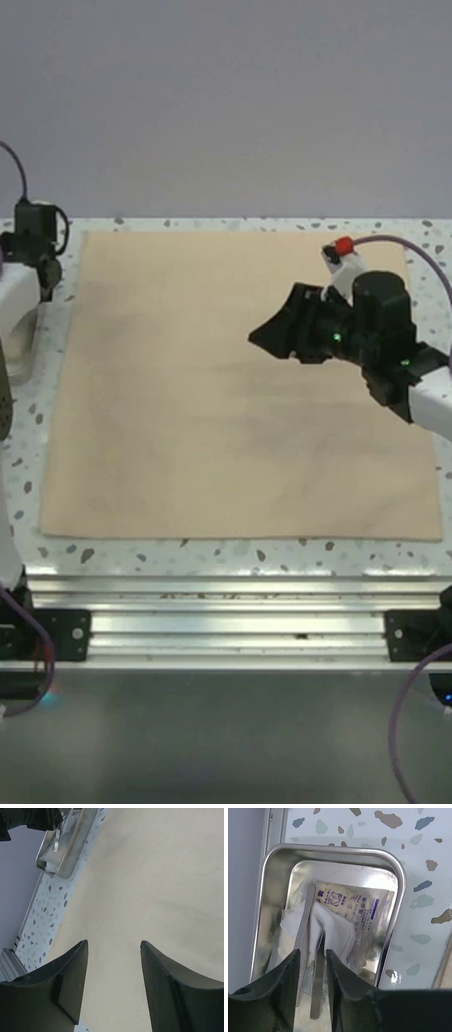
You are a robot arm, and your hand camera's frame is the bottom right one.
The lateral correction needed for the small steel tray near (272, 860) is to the left.
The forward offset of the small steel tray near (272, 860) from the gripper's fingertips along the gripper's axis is 0.112m.
